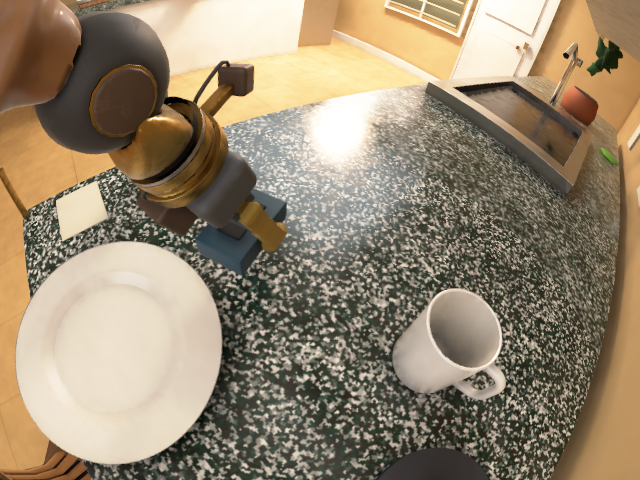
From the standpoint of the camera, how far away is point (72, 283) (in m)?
0.296

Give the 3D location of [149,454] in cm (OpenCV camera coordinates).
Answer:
(-15.3, 19.2, 20.8)

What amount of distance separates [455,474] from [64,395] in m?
0.411

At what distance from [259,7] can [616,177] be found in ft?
11.203

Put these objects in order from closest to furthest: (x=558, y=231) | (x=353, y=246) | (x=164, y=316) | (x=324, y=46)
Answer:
(x=164, y=316)
(x=353, y=246)
(x=558, y=231)
(x=324, y=46)

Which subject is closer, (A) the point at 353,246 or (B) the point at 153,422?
(B) the point at 153,422

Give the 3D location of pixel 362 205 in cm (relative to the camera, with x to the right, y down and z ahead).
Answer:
(6.5, -5.3, 47.7)

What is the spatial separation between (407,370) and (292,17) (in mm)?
3870

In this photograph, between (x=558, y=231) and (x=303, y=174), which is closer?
(x=303, y=174)

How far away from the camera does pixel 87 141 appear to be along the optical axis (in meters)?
0.106

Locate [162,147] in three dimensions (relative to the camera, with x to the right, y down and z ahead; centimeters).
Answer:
(-7.7, -4.5, 13.7)

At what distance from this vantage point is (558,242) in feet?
1.697

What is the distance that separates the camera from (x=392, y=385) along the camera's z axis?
30.9 centimetres

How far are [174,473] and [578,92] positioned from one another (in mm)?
2129

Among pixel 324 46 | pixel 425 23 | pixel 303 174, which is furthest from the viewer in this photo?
pixel 324 46

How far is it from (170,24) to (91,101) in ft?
10.461

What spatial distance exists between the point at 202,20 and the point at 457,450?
345.7 centimetres

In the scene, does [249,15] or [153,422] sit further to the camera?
[249,15]

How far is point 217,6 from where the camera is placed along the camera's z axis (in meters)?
2.399

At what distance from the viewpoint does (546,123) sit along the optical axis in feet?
3.174

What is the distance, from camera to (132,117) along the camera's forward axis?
112 millimetres

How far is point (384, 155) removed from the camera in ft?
1.892

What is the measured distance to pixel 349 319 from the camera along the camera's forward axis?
35.3cm
